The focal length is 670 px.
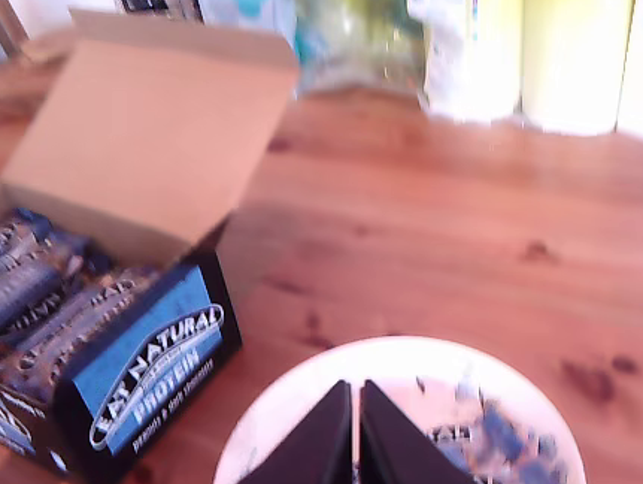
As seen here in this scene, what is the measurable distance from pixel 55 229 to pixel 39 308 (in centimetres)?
7.5

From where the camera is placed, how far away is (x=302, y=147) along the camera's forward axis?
2.373 ft

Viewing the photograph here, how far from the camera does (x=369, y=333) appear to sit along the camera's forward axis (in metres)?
0.488

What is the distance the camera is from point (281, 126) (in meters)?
0.768

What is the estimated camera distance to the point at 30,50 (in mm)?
946

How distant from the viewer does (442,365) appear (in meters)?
0.417

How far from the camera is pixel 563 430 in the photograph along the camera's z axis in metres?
0.357

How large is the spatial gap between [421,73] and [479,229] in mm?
241

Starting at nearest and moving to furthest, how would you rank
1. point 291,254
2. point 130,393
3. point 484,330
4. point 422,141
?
point 130,393 → point 484,330 → point 291,254 → point 422,141

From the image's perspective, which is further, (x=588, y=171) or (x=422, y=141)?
(x=422, y=141)

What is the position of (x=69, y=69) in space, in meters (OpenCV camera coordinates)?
(-0.205, -0.140, 0.563)

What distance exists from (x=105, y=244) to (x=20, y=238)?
7.0 centimetres

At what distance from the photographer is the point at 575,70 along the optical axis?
0.630 meters

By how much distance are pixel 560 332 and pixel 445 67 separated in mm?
327

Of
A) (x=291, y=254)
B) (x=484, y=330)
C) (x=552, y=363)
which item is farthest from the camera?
(x=291, y=254)

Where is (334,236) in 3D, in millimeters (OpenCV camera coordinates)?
(12, -5, 588)

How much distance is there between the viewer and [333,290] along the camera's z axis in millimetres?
532

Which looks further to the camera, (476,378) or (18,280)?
(18,280)

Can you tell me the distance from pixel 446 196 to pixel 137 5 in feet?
1.756

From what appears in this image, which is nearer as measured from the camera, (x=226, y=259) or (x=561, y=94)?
(x=226, y=259)

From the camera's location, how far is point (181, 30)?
0.518 metres

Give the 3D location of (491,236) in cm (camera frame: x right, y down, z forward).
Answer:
(14.1, -0.4, 55.6)

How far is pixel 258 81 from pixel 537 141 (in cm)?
30.9
